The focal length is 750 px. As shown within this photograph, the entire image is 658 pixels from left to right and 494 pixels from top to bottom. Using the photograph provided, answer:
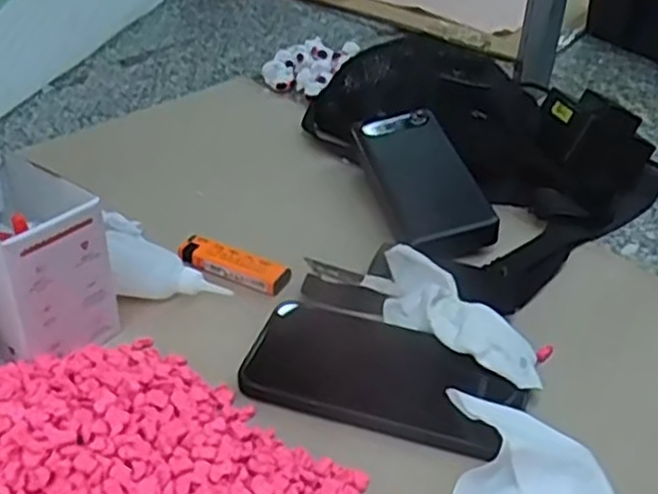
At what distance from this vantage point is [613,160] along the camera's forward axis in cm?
61.5

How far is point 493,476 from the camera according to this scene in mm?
386

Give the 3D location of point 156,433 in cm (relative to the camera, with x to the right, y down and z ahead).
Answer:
(-8.4, 9.1, 37.2)

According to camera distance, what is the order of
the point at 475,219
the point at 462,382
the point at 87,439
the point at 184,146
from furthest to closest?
the point at 184,146
the point at 475,219
the point at 462,382
the point at 87,439

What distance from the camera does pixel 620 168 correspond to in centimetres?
61.9

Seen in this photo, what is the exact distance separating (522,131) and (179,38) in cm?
45.8

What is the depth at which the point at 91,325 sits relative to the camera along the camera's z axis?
46.1 centimetres

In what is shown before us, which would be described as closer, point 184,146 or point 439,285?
point 439,285

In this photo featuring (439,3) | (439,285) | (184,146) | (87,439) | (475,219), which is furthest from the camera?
(439,3)

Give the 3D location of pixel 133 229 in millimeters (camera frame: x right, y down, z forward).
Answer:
(-137, -12, 537)

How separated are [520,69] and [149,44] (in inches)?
16.61

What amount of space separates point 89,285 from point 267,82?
1.339 feet

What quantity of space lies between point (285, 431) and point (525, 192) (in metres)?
0.298

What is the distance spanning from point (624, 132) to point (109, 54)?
0.558m

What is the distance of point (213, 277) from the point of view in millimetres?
523

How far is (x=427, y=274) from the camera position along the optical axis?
495 millimetres

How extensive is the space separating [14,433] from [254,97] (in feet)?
1.577

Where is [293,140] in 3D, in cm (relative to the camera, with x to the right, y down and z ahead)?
(-3.3, -9.8, 69.6)

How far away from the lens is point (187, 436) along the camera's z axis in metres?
0.374

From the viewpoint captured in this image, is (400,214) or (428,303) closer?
(428,303)

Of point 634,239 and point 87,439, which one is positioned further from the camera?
point 634,239

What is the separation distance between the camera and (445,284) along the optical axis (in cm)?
49.0

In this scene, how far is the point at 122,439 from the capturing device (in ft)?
1.193
